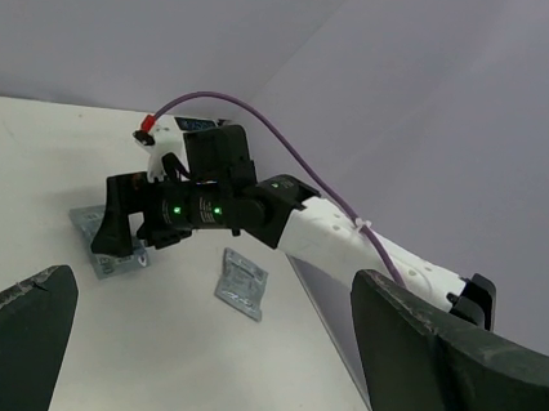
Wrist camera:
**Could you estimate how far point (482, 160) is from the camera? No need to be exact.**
That's 79 cm.

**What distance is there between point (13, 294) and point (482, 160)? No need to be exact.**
Roughly 78 cm in a straight line.

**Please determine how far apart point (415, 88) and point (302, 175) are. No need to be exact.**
Estimated: 26 cm.

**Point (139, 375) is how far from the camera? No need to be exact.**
The camera is 61 cm from point (139, 375).

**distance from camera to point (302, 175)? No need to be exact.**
About 99 cm.

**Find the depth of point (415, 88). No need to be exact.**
85 cm, roughly.

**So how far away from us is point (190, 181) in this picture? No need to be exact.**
That's 60 cm.

